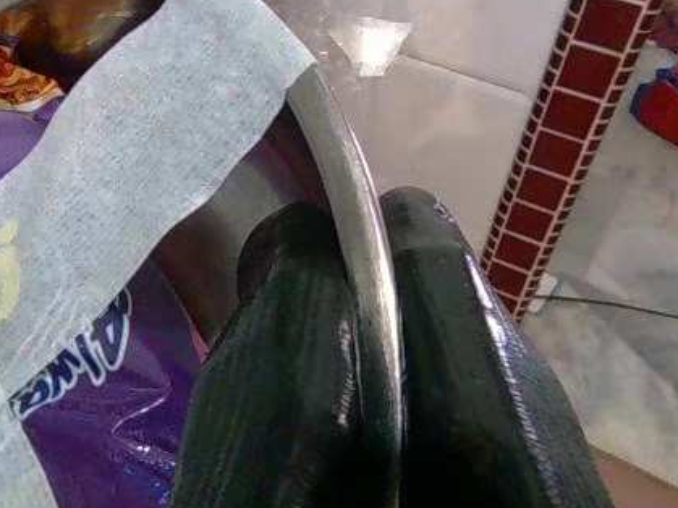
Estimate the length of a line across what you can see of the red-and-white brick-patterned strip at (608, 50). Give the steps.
Physical size ≈ 6.9 cm
Opposite edges: (561, 29), (635, 62)
Size in the image = √((635 − 561)² + (62 − 29)²) = 81 px
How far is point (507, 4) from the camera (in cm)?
61.1
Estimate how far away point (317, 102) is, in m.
0.08
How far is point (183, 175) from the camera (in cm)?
9.0
